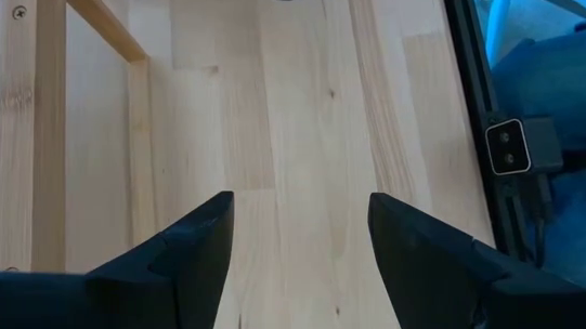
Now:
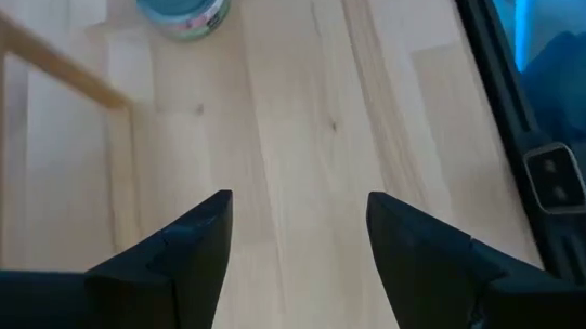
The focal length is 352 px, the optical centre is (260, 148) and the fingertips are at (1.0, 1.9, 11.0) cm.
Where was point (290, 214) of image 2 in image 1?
[290, 168]
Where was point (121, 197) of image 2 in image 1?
[137, 143]
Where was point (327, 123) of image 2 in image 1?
[327, 92]
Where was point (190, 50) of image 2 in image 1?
[206, 16]
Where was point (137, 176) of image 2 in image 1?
[152, 126]
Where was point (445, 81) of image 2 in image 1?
[429, 64]
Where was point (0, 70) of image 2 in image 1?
[64, 10]
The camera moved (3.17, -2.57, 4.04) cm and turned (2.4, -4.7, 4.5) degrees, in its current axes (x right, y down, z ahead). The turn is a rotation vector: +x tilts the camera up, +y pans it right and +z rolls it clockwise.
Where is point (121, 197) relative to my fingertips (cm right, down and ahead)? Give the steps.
Same point in image 1: (137, 143)
Lens distortion: small
Without the rotation = (137, 143) rotated by (-2.4, 4.7, -4.5) degrees = (169, 166)
Disparity in x = 169 - 121 = 48 px
Pixels from centre = 169 - 260 = -91 px
Depth = (focal length * move right - pixels from centre * move ahead) / disparity = (352 * 3.17 - (-91) * 4.04) / 48 = (1115.84 - (-367.64)) / 48 = 1483.48 / 48 = 30.9 cm
Right of the camera = (x - centre x) * depth / focal length = (121 - 260) * 30.9 / 352 = -12.2 cm
Down from the camera = (y - centre y) * depth / focal length = (197 - 148) * 30.9 / 352 = 4.3 cm
From the fingertips = (right, down, depth) - fingertips = (-12.2, 4.3, 30.9) - (1.0, 1.9, 11.0) = (-13.2, 2.4, 19.9) cm
Between the fingers? no
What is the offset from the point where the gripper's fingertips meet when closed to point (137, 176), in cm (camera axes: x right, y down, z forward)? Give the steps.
Same point in image 1: (152, 126)
Lens distortion: small
Without the rotation = (152, 126) rotated by (-2.4, 4.7, -4.5) degrees = (182, 148)
Disparity in x = 182 - 137 = 45 px
Pixels from centre = 182 - 260 = -78 px
Depth = (focal length * move right - pixels from centre * move ahead) / disparity = (352 * 3.17 - (-78) * 4.04) / 45 = (1115.84 - (-315.12)) / 45 = 1430.96 / 45 = 31.8 cm
Right of the camera = (x - centre x) * depth / focal length = (137 - 260) * 31.8 / 352 = -11.1 cm
Down from the camera = (y - centre y) * depth / focal length = (176 - 148) * 31.8 / 352 = 2.5 cm
From the fingertips = (right, down, depth) - fingertips = (-11.1, 2.5, 31.8) - (1.0, 1.9, 11.0) = (-12.1, 0.6, 20.8) cm
Between the fingers? no
